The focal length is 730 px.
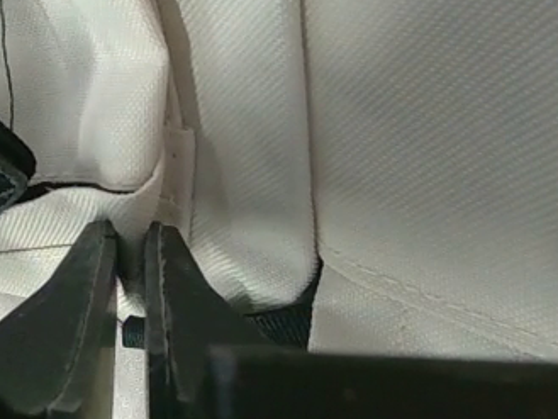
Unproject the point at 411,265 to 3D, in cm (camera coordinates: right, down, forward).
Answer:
(2.1, 0.9, 13.0)

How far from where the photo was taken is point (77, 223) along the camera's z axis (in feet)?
0.479

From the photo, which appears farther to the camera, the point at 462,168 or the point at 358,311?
the point at 358,311

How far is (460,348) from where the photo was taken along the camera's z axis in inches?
5.17

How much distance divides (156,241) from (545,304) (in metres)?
0.061

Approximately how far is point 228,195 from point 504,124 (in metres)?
0.055

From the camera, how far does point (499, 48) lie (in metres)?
0.099

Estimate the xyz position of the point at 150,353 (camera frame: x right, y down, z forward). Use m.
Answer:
(-0.015, 0.016, 0.082)

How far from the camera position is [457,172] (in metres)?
0.114

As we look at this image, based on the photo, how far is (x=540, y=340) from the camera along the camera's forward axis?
12.1cm

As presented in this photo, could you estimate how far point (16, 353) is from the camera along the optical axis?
0.257 feet

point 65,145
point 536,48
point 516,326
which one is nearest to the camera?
point 536,48

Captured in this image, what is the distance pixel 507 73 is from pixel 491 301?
0.129ft

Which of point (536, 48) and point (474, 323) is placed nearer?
point (536, 48)

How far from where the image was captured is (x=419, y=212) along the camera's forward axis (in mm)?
122

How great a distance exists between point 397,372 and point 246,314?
0.120m

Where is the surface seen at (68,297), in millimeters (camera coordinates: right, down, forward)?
(-29, 12, 99)

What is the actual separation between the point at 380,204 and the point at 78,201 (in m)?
0.057

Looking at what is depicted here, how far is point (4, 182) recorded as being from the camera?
0.131m

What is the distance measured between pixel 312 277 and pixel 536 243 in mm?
45

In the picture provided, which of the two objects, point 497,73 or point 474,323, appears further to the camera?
point 474,323

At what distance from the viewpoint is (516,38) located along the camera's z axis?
9.7 centimetres

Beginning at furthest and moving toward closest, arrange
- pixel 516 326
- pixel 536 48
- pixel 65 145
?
pixel 65 145 → pixel 516 326 → pixel 536 48
